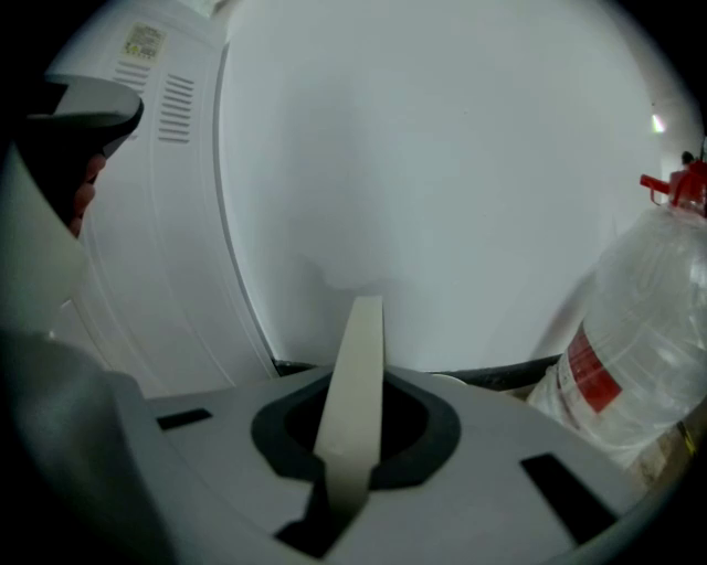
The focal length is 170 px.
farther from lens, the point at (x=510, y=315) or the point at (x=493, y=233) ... the point at (x=510, y=315)
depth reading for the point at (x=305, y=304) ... 264 millimeters
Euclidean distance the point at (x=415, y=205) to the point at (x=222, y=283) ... 312 millimeters
